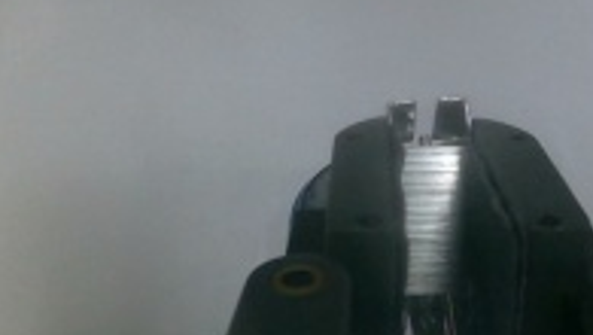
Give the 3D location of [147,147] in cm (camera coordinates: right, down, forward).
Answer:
(-3.6, -0.5, 17.0)

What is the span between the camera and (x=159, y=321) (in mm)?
148

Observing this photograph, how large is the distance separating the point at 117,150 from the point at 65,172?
13mm

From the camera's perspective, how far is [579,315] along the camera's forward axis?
0.072 meters

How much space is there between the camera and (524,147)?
9.1cm

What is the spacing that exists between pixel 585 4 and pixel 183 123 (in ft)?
0.372

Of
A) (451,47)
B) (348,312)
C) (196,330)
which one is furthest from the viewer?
(451,47)

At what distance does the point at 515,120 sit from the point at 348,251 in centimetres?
9.9

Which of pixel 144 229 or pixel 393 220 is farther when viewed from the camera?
pixel 144 229

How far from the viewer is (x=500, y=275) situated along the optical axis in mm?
78

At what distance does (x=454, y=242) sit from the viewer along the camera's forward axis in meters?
0.094

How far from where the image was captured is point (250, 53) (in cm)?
18.1

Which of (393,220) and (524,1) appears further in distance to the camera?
(524,1)

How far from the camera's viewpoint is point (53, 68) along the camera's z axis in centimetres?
18.7

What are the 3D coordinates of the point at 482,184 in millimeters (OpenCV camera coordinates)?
(25, 2, 86)

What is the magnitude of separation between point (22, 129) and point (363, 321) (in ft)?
0.427

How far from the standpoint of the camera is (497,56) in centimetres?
16.9

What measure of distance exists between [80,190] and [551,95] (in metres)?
0.119

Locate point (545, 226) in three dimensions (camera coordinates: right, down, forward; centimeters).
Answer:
(2.8, 0.7, 7.3)

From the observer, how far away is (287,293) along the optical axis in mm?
69

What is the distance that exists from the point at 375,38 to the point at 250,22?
1.40 inches

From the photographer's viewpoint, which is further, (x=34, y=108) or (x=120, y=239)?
(x=34, y=108)

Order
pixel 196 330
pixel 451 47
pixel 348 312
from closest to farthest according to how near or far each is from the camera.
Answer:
1. pixel 348 312
2. pixel 196 330
3. pixel 451 47
